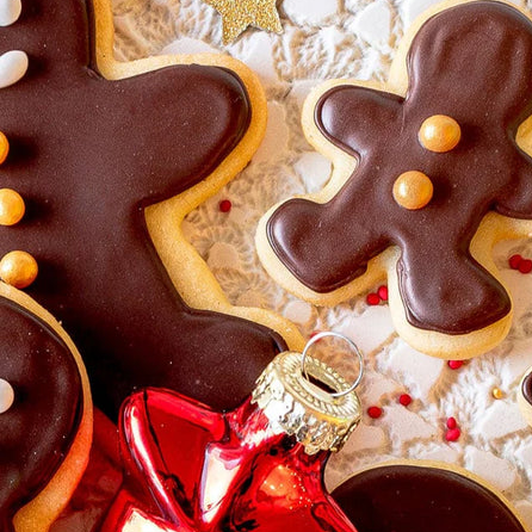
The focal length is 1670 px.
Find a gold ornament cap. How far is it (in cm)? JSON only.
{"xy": [309, 399], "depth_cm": 31.0}
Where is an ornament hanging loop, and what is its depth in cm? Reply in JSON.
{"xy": [352, 347], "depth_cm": 35.4}
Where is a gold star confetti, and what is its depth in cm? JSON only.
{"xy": [247, 0], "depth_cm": 36.0}
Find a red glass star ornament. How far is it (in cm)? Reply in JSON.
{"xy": [223, 515], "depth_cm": 32.2}
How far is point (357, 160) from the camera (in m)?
0.350
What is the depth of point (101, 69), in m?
0.350
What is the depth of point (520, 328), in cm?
35.9
